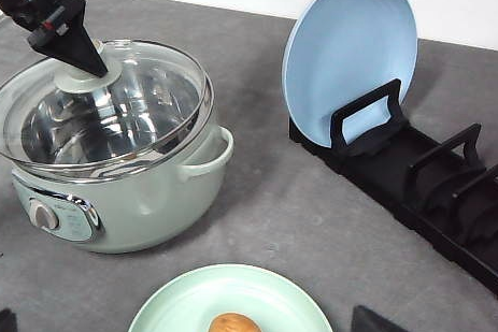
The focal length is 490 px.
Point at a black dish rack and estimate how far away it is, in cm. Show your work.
Position in the image: (439, 191)
Endpoints: (400, 221), (476, 123)
Size in pixels = √((476 − 400)² + (221 − 123)²) = 124 px
Real size ≈ 13.1 cm
Depth = focal length × real size / size in pixels = 490 × 13.1 / 124 = 51.8 cm
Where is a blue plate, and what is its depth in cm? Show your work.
Position in the image: (353, 41)
Endpoints: (285, 95), (412, 13)
Size in pixels = √((412 − 285)² + (95 − 13)²) = 151 px
Real size ≈ 18.9 cm
Depth = focal length × real size / size in pixels = 490 × 18.9 / 151 = 61.3 cm
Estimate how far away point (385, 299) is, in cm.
49.2
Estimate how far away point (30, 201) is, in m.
0.510
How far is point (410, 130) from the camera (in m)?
0.620
